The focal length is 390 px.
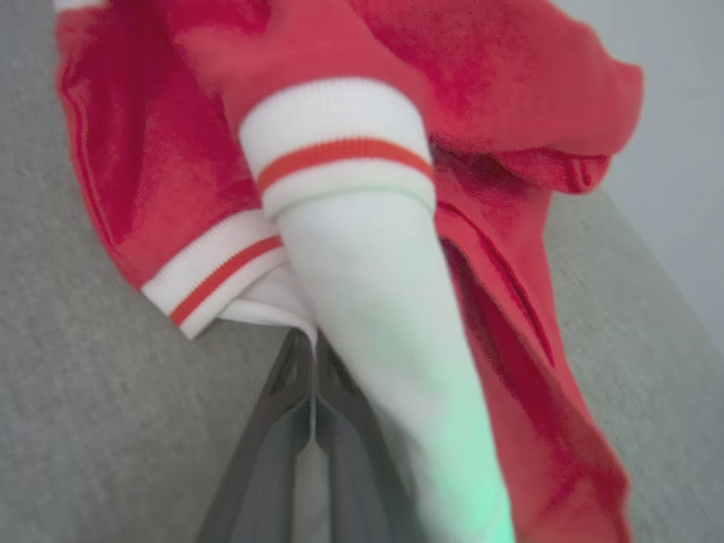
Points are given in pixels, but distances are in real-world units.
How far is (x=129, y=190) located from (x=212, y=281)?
1.25 inches

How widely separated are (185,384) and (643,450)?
16.0 centimetres

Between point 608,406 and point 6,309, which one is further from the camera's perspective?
point 608,406

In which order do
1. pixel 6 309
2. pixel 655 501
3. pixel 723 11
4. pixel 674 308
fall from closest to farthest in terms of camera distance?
1. pixel 6 309
2. pixel 655 501
3. pixel 674 308
4. pixel 723 11

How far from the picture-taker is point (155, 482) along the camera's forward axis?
8.5 cm

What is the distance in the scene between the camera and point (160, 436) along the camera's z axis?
89 millimetres

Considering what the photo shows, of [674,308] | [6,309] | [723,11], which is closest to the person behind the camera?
[6,309]

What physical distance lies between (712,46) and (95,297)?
0.397 m

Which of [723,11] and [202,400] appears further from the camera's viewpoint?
[723,11]

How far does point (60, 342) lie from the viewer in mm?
87

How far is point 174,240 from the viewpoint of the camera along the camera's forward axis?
0.299 ft

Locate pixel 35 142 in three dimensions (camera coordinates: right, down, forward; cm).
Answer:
(-9.6, -3.8, 10.2)

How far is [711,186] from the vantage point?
32.1 cm

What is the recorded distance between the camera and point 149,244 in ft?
0.298

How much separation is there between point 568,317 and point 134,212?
6.21 inches

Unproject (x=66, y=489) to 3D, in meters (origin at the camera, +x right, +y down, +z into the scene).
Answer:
(-0.066, 0.049, 0.078)

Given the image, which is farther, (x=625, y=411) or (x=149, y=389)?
(x=625, y=411)

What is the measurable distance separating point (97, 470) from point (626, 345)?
0.191m

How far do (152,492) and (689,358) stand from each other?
8.75 inches

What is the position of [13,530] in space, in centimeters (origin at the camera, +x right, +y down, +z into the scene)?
(-7.4, 5.6, 7.2)

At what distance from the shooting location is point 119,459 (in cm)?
8.4

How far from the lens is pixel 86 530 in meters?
0.077

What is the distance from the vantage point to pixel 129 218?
0.092 metres
